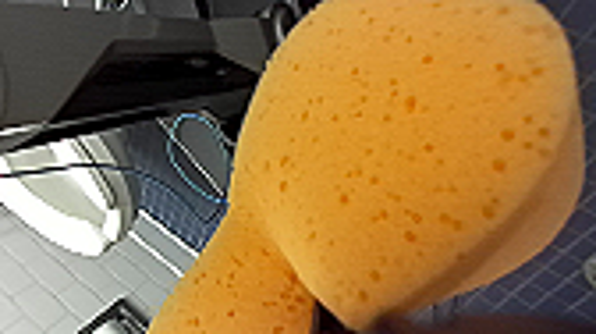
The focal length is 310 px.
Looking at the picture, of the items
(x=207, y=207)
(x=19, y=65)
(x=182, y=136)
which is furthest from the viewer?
(x=207, y=207)

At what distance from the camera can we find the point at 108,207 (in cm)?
72.6

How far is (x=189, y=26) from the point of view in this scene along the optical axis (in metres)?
0.30

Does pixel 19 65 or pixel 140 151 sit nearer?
pixel 19 65

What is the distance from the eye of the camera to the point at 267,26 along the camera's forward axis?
1.259 ft

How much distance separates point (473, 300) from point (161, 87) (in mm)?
883

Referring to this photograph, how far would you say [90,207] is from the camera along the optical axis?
868 mm

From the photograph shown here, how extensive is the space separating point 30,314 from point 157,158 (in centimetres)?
64.5

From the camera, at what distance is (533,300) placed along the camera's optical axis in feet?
2.40

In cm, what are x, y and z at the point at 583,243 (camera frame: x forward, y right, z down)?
(63.8, 61.1, 15.3)

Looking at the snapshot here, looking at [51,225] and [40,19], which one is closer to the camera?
[40,19]

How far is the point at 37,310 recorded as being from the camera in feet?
3.33

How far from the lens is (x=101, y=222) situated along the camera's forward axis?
84.6 cm

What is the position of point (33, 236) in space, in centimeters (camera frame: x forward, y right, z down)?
(117.0, -97.3, 25.3)

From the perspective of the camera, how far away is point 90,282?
1124 mm

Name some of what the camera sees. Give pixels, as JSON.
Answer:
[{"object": "orange sponge", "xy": [399, 168]}]

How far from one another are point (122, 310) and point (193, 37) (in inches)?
43.10

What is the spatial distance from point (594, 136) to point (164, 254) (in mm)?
1340
